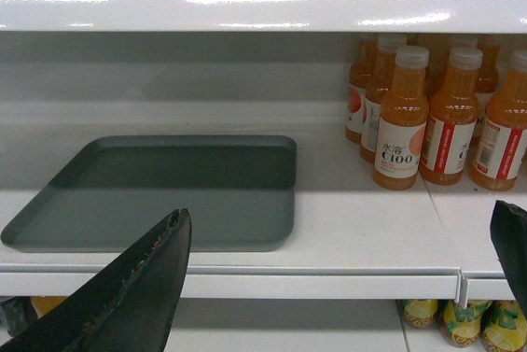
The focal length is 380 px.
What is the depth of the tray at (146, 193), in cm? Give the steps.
True span ≈ 35.0 cm
Edge pixels: (38, 193), (293, 193)
Span in pixels = 293 - 38 = 255 px
Depth = focal length * true span / span in pixels = 380 * 35.0 / 255 = 52.2 cm
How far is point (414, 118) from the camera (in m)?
0.488
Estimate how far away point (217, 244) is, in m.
0.433
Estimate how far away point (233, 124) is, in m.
0.697
